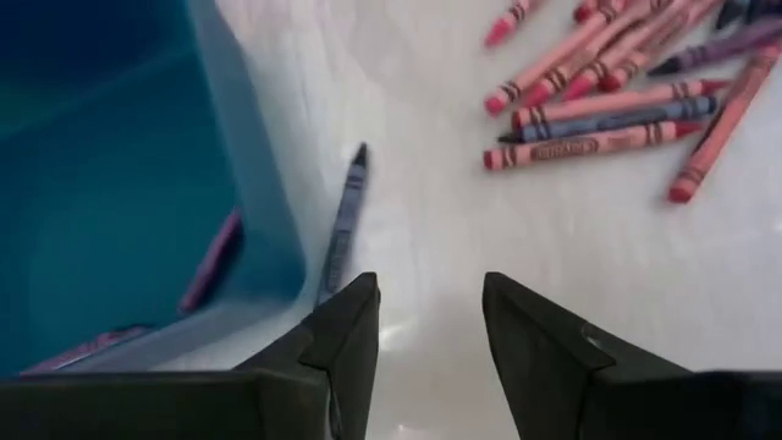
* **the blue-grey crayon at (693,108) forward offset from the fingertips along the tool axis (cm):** 8.0
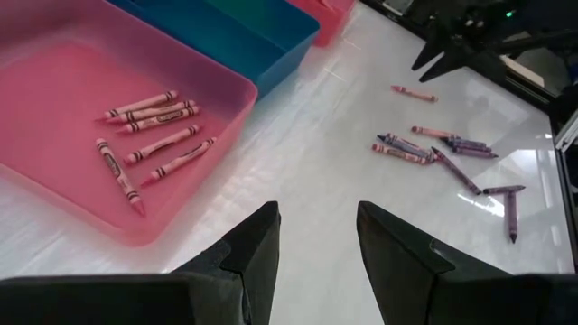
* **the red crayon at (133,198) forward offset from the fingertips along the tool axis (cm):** 13.3
